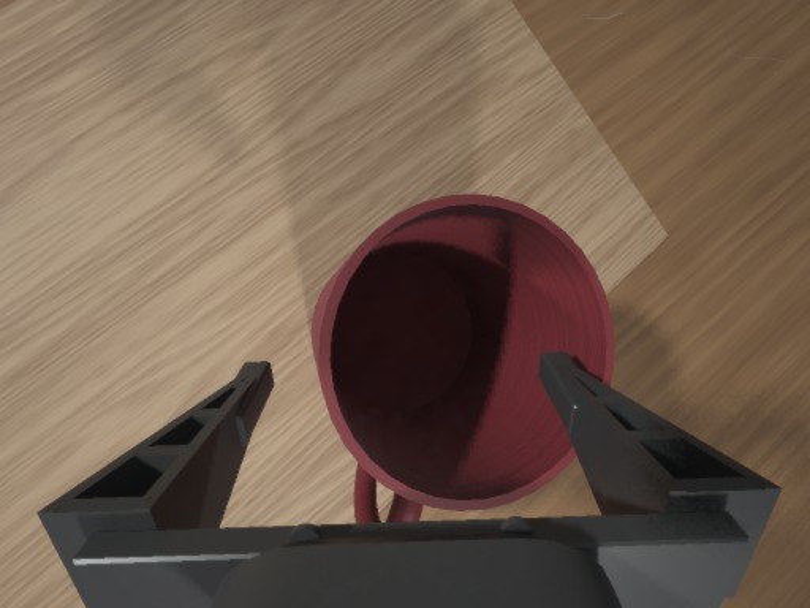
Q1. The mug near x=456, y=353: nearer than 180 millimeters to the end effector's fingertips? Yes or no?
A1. Yes

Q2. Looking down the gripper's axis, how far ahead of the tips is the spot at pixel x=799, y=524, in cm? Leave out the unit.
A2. 9

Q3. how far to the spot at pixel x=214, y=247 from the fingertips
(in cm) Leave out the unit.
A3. 13

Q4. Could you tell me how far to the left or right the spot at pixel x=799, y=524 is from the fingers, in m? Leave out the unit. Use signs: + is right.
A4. +0.28

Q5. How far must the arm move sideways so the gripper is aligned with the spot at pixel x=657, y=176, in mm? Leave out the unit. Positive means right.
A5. +164

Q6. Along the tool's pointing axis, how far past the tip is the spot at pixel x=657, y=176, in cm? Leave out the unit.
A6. 16

